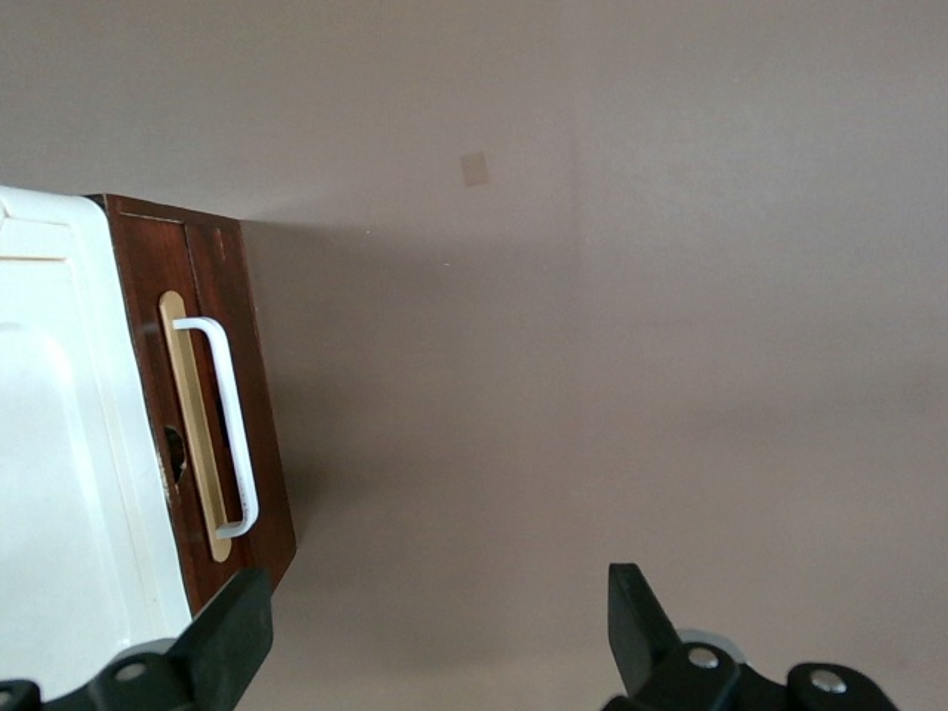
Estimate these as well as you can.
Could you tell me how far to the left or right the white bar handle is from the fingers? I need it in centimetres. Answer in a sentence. The left-right offset of the white bar handle with respect to the end effector is 18.3 cm to the left.
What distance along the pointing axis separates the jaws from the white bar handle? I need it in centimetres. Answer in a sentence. The approach depth from the fingertips to the white bar handle is about 26.0 cm.
